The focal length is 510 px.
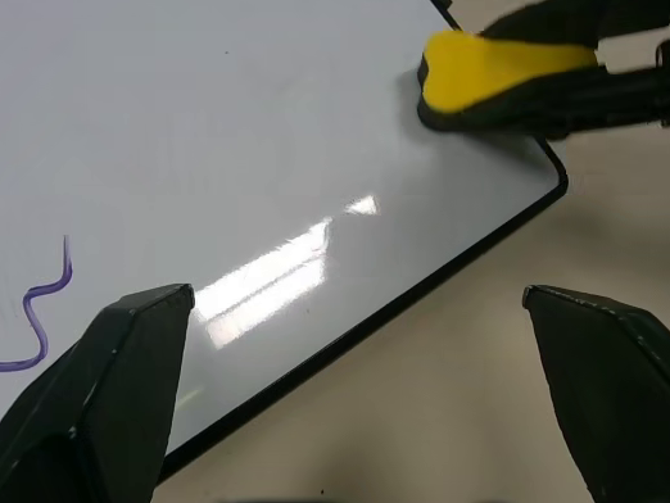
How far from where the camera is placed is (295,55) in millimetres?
199

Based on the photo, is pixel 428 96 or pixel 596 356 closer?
pixel 596 356

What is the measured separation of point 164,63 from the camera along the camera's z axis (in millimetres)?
177

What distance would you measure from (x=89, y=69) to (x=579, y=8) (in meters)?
0.174

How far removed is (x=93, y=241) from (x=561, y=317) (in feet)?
0.410

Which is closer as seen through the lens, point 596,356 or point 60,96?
point 596,356

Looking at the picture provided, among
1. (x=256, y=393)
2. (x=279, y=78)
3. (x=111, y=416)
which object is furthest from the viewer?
(x=279, y=78)

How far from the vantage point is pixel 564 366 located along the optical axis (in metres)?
0.091

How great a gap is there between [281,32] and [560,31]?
10.7cm

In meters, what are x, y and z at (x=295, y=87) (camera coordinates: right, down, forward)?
(-0.015, -0.062, 0.193)

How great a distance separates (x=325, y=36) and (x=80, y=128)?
0.342 ft

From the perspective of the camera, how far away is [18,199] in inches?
5.63

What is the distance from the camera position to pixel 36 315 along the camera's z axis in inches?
5.23

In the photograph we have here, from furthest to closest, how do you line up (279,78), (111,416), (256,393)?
(279,78), (256,393), (111,416)

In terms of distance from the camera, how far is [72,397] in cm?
6.0

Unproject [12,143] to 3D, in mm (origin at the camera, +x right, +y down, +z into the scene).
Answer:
(-98, -33, 149)

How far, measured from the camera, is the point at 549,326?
98 mm

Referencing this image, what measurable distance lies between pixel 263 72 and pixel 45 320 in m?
0.115

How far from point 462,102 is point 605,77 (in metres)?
0.047

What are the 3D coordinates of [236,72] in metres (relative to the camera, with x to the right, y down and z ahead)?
(-0.036, -0.066, 0.186)

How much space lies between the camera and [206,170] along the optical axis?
166mm

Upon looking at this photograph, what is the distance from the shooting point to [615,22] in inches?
7.46

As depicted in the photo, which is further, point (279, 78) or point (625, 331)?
point (279, 78)
